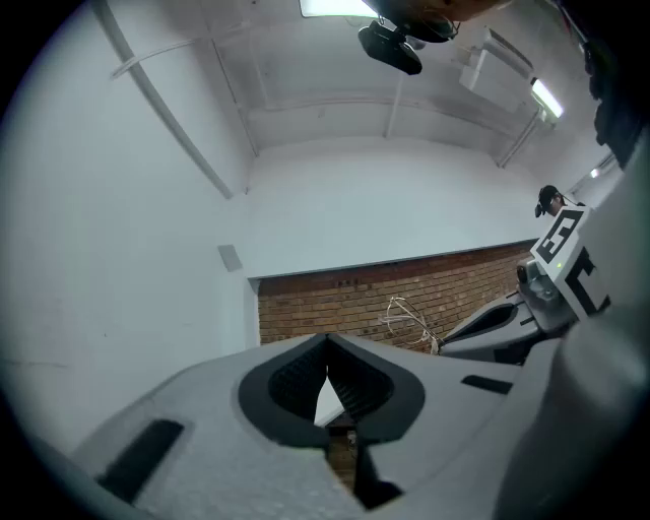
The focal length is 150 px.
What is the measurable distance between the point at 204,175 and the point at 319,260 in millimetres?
1137

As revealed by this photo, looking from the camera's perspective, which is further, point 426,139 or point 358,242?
point 426,139

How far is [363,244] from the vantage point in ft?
3.968

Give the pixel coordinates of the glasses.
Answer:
(406, 317)

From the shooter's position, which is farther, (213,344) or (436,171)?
(436,171)

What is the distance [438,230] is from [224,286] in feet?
6.229

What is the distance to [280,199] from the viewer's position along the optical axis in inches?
54.77

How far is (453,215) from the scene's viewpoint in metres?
1.255

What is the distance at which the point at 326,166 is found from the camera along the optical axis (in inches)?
59.12

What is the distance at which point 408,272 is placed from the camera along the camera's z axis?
126.0cm

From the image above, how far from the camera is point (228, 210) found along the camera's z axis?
3.802 feet

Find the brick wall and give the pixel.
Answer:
[336, 305]

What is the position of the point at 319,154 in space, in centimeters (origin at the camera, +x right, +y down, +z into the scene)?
(-6.7, -120.0, 157.3)

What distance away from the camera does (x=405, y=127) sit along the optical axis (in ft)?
4.908

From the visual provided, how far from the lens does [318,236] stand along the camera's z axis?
1.250m

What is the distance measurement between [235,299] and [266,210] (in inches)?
32.85

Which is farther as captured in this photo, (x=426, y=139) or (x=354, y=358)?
(x=426, y=139)

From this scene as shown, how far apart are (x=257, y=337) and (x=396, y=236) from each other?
1.448 meters

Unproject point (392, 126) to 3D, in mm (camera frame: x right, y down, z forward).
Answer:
(846, -1663, 1477)
